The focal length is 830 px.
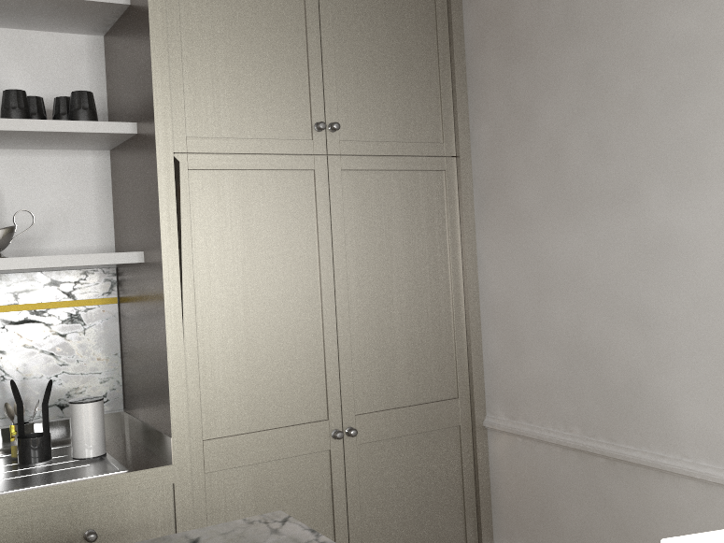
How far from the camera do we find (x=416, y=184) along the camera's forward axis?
8.75ft

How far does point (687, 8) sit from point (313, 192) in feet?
3.72

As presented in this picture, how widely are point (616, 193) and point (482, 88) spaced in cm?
67

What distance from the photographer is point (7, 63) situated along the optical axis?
2.54 m

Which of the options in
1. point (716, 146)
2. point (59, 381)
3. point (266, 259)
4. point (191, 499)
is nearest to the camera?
point (716, 146)

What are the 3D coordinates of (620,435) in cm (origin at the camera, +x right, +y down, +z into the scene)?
(70, 44, 224)

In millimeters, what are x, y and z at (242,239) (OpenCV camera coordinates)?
(-342, -91, 2374)

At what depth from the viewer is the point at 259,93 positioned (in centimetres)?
240

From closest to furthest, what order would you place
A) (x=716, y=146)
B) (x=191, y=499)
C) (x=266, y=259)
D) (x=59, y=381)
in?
(x=716, y=146)
(x=191, y=499)
(x=266, y=259)
(x=59, y=381)

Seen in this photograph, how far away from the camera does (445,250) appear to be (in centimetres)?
272

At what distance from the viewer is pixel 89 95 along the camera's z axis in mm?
2383

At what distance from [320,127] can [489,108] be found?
1.87 ft

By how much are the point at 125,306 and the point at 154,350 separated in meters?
0.33

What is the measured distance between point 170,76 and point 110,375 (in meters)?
1.00

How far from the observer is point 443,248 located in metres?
2.71

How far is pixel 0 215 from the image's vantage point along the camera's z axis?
2532mm

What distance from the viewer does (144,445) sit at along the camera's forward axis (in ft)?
8.17

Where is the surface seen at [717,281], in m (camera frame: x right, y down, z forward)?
(0.84, 0.02, 1.94)

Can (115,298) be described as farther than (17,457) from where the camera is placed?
Yes

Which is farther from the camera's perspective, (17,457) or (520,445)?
(520,445)

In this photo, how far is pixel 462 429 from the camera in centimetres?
273

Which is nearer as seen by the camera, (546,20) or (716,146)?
(716,146)

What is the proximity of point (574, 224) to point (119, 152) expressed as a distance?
1.40 metres
